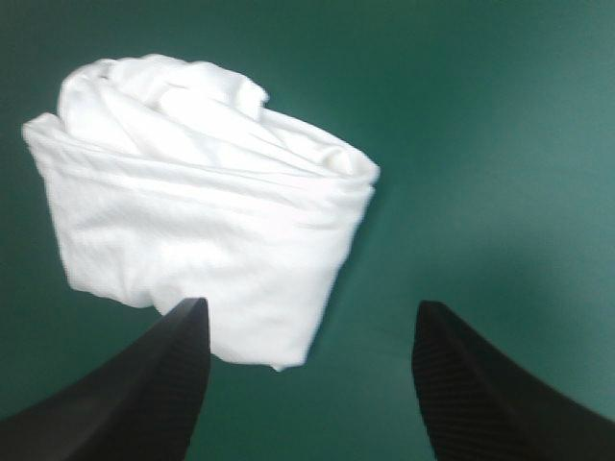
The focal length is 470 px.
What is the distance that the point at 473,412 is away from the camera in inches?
3.31

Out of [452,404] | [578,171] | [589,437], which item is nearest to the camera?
[589,437]

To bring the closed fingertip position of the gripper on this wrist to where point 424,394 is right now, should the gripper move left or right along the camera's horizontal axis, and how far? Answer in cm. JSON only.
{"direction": "right", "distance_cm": 2.6}

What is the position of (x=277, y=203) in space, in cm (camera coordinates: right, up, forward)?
(-1.5, 0.3, 24.9)

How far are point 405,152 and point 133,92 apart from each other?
17.3 cm

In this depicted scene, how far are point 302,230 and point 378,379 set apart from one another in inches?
3.54

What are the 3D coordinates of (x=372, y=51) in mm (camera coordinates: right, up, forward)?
(37, 88, 268)

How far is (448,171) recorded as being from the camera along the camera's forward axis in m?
0.25

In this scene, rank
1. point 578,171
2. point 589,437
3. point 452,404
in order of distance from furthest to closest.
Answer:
point 578,171 > point 452,404 > point 589,437

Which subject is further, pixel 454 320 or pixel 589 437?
pixel 454 320

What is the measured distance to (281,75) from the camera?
0.29 m

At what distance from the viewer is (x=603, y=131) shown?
0.723ft

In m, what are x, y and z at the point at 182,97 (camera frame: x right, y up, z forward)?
(-0.073, 0.066, 0.282)

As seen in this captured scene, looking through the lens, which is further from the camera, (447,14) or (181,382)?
(447,14)

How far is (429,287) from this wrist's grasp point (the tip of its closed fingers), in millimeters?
139

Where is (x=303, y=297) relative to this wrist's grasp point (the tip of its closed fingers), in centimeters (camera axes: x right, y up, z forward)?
(-0.3, -1.5, 13.0)

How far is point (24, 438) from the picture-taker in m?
0.06

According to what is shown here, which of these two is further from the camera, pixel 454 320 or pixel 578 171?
pixel 578 171

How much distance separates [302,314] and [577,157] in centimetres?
15.5

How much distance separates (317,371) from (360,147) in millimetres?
128

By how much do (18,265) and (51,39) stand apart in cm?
17.7

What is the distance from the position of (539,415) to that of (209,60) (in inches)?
11.36

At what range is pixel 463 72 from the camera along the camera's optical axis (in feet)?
0.81

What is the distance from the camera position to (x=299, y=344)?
0.26m

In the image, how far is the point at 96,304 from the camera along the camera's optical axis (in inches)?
13.15

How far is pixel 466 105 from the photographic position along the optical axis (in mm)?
246

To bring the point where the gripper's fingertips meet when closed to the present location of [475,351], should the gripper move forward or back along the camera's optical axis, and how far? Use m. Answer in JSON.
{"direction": "back", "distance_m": 0.030}
